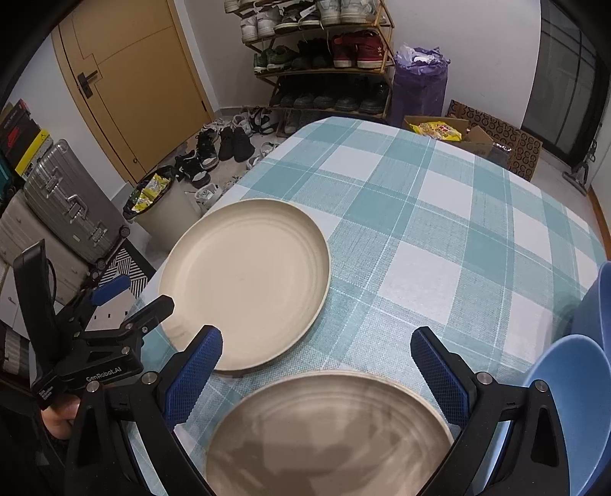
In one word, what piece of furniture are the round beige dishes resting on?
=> Table
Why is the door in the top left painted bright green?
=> The door isn't green; it is a tan, wood-like colour.
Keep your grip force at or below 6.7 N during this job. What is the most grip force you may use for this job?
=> 6.7 N
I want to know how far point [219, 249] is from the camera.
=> About 26.3 cm.
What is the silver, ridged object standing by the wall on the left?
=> It is a suitcase.
